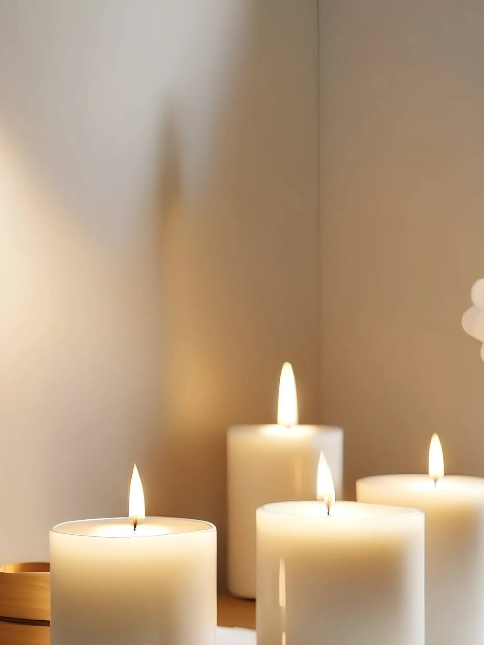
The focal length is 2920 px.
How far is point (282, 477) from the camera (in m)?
1.527
